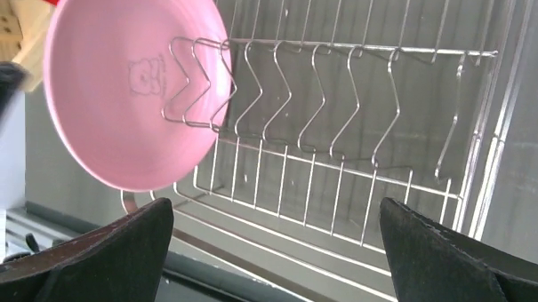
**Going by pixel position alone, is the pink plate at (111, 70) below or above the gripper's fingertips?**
above

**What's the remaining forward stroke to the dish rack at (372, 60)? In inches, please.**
7.7 inches

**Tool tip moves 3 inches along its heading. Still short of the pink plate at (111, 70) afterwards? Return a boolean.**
true

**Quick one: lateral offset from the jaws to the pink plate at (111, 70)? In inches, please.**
left by 5.4 inches

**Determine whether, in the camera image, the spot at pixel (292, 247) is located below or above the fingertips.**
below

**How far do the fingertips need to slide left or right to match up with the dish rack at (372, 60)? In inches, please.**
right by 3.4 inches

